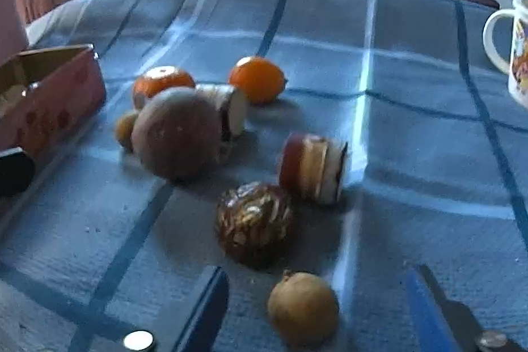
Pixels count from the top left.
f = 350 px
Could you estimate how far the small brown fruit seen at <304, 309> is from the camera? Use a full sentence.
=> From where the picture was taken, the small brown fruit seen at <304, 309> is about 11.5cm away.
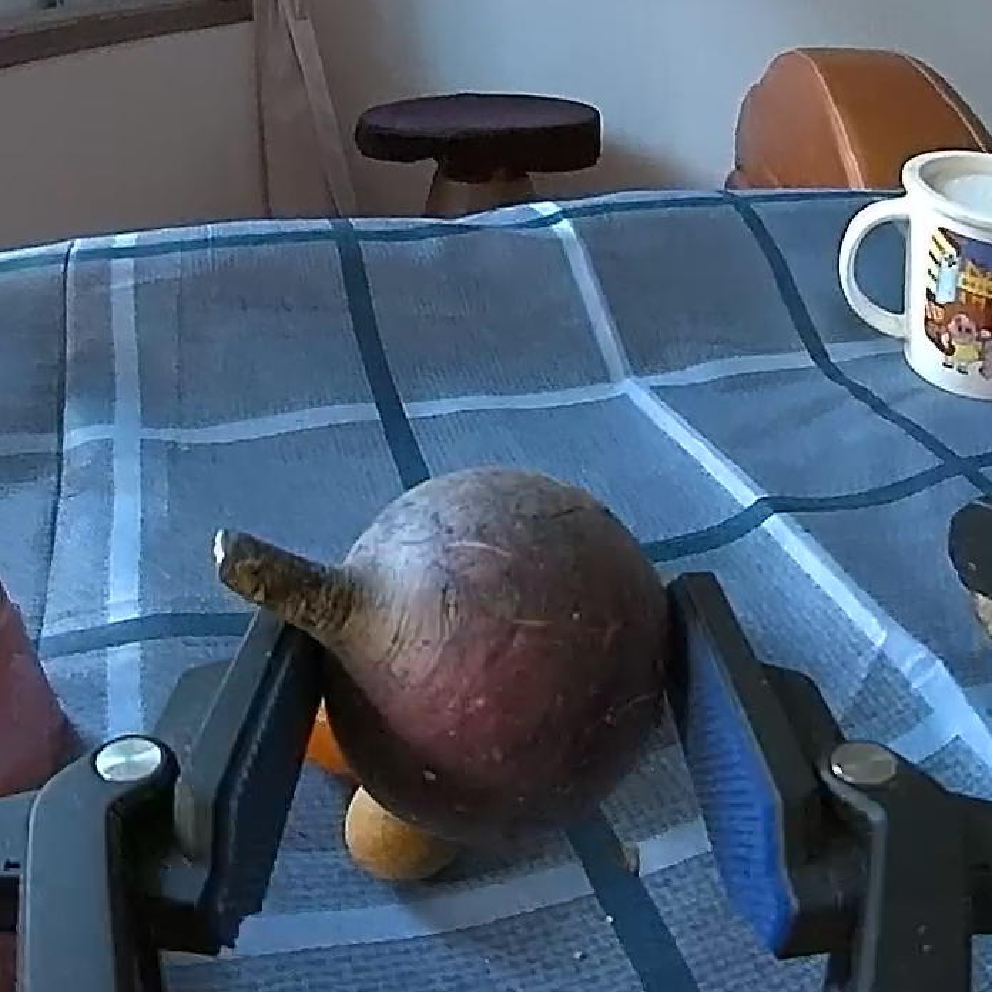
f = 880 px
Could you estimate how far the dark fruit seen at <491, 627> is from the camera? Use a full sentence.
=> From where the picture was taken, the dark fruit seen at <491, 627> is about 9.6cm away.
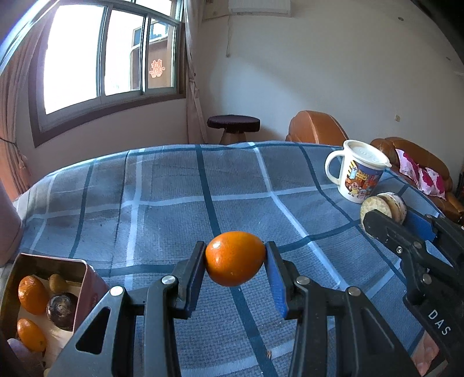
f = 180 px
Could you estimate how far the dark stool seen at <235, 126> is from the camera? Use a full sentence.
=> From where the picture was taken, the dark stool seen at <235, 126> is about 185.4cm away.
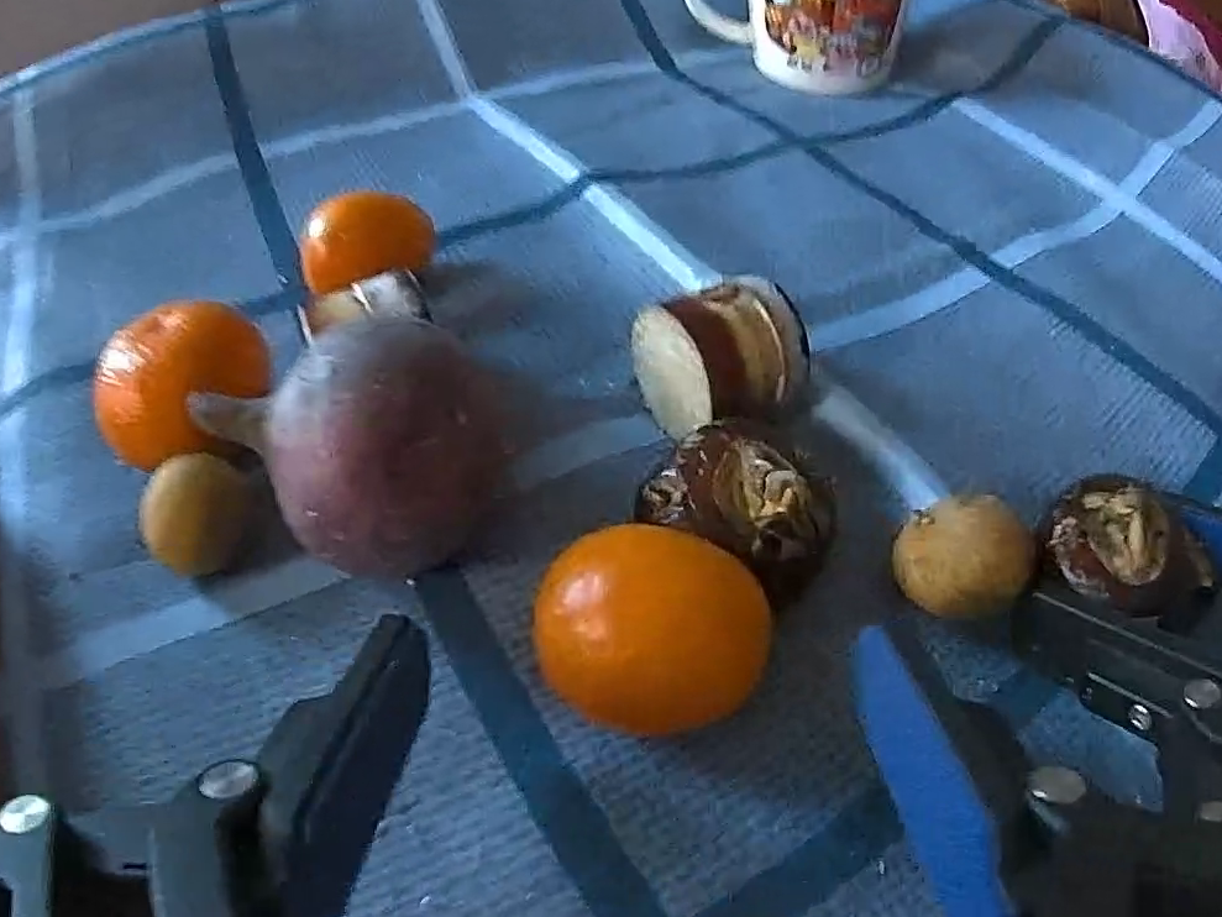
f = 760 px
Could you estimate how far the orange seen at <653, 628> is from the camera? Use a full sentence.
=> From where the picture was taken, the orange seen at <653, 628> is about 11.6cm away.
